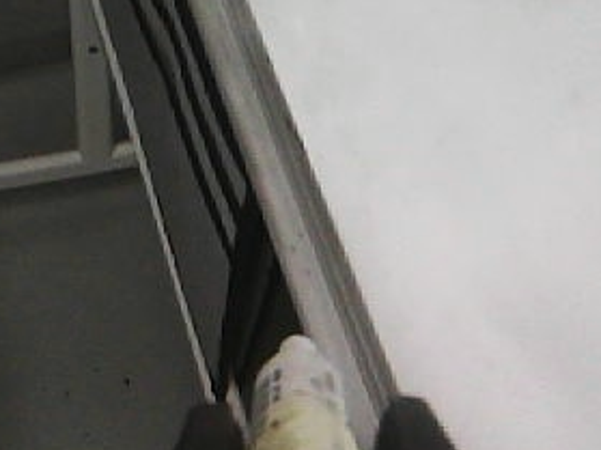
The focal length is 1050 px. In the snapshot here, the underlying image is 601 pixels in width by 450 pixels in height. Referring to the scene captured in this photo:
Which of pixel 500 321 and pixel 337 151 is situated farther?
pixel 337 151

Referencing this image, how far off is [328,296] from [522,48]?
8.4 cm

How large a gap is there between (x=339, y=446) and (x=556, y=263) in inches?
6.03

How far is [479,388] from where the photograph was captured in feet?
0.847

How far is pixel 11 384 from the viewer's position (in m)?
1.190

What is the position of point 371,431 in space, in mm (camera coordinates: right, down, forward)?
(18, 52, 267)

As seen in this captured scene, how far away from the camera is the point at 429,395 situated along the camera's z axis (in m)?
0.267

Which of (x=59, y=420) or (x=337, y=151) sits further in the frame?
(x=59, y=420)

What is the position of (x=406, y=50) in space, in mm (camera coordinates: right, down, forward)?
(29, -49, 293)

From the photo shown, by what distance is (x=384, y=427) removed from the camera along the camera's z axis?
10.7cm

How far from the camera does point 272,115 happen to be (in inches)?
12.59

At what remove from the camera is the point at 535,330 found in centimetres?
25.1

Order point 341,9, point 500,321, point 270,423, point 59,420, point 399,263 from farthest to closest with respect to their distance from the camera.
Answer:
point 59,420 → point 341,9 → point 399,263 → point 500,321 → point 270,423

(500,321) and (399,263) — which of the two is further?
(399,263)

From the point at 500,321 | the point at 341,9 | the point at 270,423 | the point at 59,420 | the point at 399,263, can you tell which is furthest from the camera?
the point at 59,420

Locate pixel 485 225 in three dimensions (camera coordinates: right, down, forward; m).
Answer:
(0.047, 0.000, 0.265)

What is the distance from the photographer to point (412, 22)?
0.293m

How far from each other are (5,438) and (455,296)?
38.67 inches

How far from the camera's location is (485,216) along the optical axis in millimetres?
266

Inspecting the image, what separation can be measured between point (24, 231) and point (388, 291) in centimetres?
105.9

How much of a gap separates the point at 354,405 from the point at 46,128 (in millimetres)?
1081

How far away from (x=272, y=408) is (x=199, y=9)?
25.0cm

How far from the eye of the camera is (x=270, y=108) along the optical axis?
321mm
